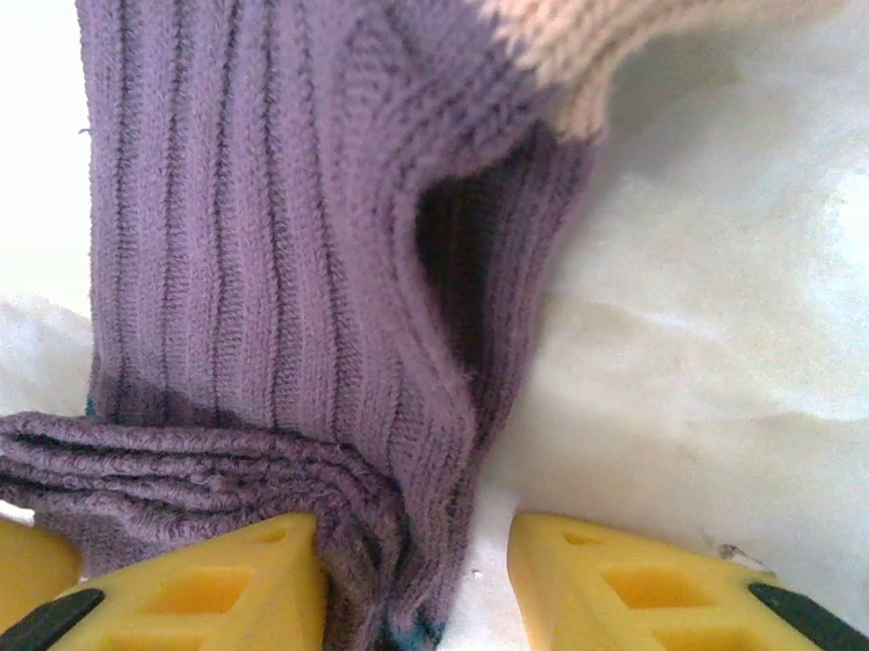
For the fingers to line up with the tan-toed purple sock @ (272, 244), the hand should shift 24 mm left.
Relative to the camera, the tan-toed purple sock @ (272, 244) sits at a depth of 77 mm.
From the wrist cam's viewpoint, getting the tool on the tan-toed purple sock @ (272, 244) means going up.
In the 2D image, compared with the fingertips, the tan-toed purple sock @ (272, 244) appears higher.
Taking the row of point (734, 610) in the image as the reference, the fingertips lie above it.
